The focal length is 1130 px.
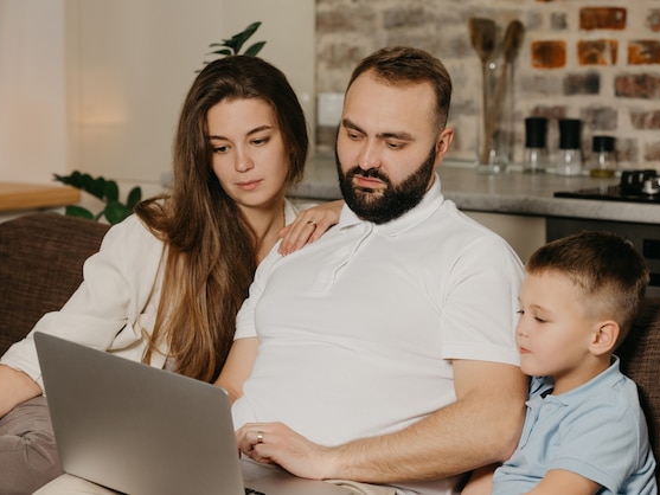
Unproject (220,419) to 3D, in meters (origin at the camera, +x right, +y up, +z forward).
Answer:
(-0.16, -0.25, 1.62)

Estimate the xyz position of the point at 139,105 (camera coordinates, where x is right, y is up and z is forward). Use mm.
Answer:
(-703, 522, 4192)

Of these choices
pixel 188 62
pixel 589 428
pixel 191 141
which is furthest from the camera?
pixel 188 62

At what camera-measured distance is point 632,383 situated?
179 centimetres

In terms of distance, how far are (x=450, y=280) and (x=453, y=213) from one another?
0.57 feet

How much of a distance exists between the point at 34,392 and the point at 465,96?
210 cm

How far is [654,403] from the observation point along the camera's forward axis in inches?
72.9

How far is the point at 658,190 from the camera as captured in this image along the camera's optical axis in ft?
9.81

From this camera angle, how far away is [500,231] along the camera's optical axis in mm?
3140

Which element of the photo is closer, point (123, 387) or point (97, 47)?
point (123, 387)

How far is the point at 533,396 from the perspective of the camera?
1893 mm

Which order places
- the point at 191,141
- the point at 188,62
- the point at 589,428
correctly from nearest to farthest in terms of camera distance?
the point at 589,428 → the point at 191,141 → the point at 188,62

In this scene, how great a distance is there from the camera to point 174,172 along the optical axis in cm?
243

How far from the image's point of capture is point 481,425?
5.92ft

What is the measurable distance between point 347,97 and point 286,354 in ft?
1.60

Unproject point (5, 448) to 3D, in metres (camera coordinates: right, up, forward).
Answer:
(-0.61, -0.38, 2.15)

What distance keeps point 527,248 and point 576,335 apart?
1.38m

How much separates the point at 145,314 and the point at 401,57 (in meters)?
0.81

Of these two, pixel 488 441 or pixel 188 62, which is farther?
pixel 188 62

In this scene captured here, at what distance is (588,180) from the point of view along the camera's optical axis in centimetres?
349

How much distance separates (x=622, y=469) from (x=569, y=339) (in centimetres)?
21

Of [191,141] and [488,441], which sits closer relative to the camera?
[488,441]

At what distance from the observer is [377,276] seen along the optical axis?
2030 millimetres
